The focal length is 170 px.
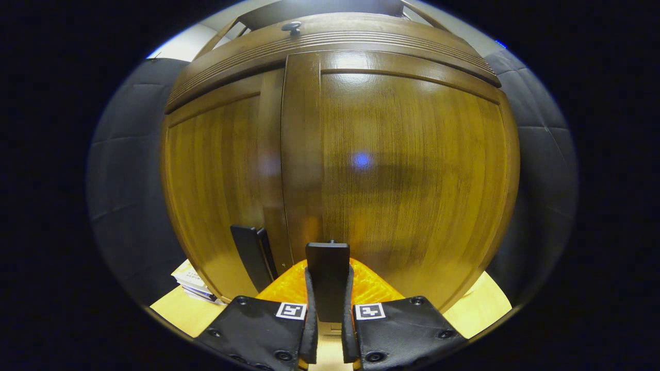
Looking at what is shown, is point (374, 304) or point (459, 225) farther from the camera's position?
point (459, 225)

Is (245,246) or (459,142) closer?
(459,142)

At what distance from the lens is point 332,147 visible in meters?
0.128

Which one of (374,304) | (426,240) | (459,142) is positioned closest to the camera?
(374,304)

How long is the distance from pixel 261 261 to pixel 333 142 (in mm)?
152

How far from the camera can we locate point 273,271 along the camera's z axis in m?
0.162

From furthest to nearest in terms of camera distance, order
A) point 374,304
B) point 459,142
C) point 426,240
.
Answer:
point 426,240 → point 459,142 → point 374,304

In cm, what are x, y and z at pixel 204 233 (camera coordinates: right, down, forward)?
(-19.3, 7.6, 19.1)

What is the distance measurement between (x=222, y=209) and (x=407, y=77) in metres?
0.252

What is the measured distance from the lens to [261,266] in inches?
5.99

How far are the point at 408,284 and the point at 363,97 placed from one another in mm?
235

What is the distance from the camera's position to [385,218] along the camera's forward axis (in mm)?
140

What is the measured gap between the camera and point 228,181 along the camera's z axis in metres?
0.156

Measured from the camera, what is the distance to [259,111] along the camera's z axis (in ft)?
0.437

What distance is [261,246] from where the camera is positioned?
5.88 inches

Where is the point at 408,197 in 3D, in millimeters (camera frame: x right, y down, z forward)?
(67, 7, 132)

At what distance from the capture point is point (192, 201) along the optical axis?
178 millimetres

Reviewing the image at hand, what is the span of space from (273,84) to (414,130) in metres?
0.139

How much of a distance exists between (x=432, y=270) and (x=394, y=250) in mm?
69

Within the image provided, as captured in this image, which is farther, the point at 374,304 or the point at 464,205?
the point at 464,205

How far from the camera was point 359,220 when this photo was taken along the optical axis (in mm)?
142

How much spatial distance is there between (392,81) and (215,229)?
280 millimetres

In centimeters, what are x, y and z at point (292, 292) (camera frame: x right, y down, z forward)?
(-2.3, 7.1, 8.0)
